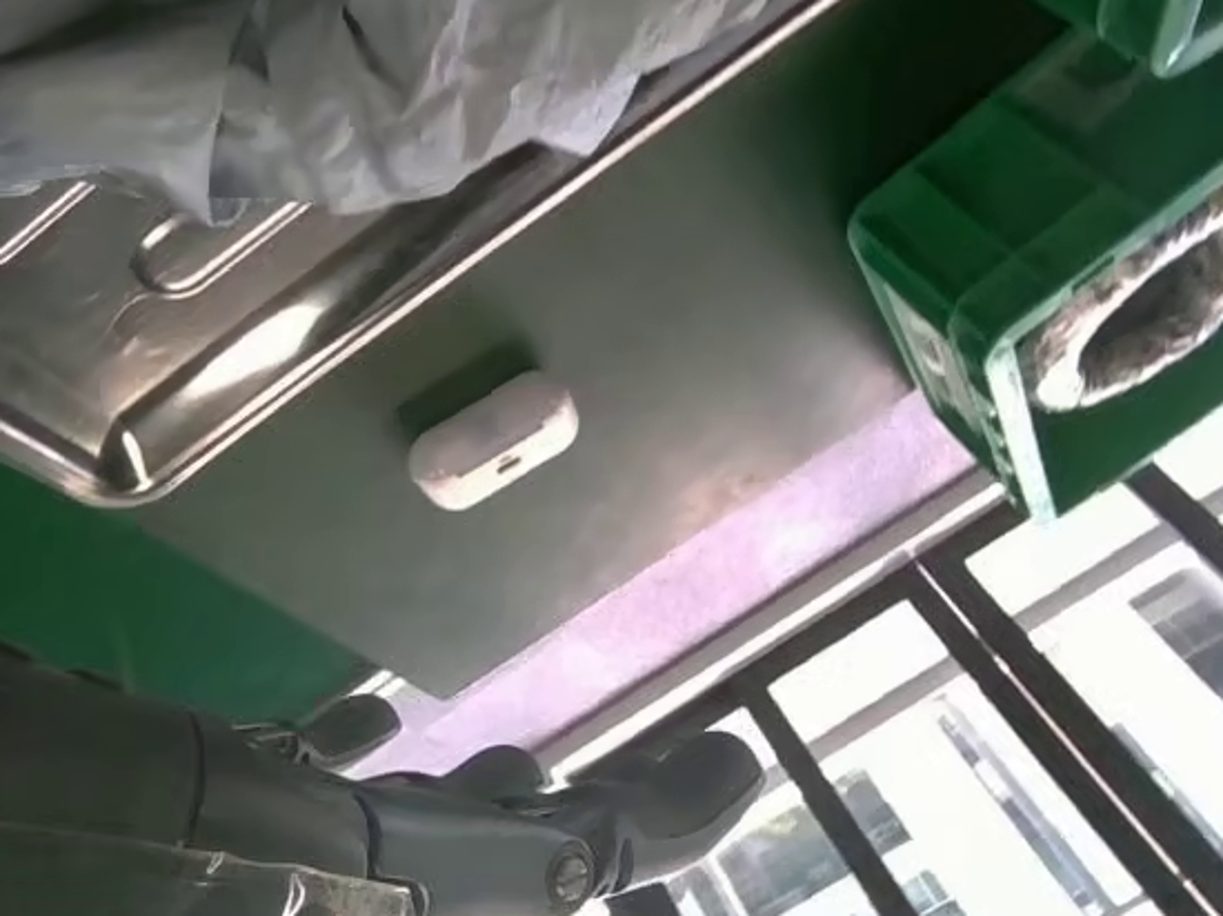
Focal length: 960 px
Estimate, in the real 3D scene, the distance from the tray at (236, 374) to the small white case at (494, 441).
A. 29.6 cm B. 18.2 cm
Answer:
B. 18.2 cm
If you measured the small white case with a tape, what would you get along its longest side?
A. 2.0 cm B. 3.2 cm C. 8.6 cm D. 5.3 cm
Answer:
C. 8.6 cm
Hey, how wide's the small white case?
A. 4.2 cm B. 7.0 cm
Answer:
A. 4.2 cm
